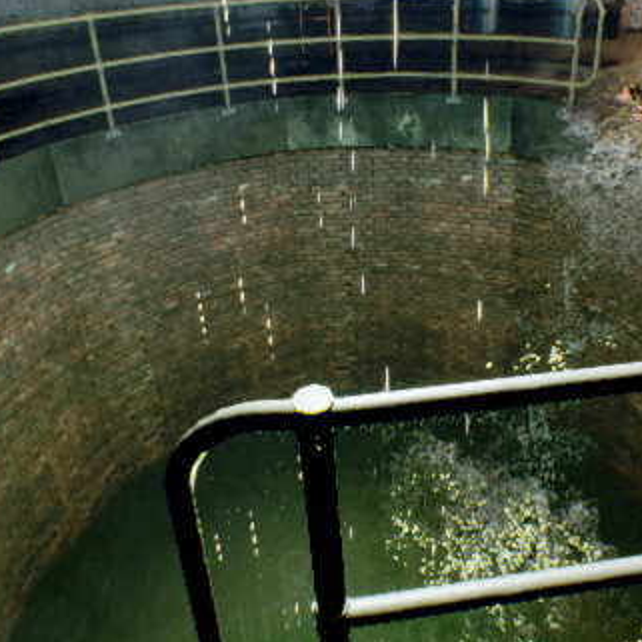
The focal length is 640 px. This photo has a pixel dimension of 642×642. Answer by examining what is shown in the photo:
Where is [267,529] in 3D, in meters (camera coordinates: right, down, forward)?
(-0.89, 3.52, 12.03)

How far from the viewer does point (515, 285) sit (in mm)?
8884

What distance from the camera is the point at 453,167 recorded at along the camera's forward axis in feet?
27.4

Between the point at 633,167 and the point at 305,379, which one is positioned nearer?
the point at 633,167

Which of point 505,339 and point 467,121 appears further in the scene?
point 505,339

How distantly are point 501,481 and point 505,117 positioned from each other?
20.4 ft

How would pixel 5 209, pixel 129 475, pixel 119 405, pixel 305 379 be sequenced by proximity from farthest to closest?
pixel 305 379, pixel 129 475, pixel 119 405, pixel 5 209

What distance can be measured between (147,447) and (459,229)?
213 inches

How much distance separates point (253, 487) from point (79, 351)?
4.38 metres

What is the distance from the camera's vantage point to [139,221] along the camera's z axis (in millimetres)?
8125

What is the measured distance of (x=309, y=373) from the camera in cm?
1064

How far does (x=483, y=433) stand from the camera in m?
10.6

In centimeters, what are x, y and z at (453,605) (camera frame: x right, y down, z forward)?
(27, 55, 136)

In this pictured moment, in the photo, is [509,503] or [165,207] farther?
[509,503]

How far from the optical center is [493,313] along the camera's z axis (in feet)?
30.6

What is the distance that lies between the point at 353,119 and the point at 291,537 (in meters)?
7.81

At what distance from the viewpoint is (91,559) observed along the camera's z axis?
9.34 meters

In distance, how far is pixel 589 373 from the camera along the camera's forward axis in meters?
1.09

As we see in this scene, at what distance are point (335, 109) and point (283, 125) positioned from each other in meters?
0.71

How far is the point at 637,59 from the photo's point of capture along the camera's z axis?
8.37 meters

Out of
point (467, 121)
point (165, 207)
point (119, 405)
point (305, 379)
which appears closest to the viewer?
point (467, 121)

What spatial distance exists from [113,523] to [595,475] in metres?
6.80

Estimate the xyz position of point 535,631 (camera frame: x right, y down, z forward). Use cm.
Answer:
(380, 530, 1204)
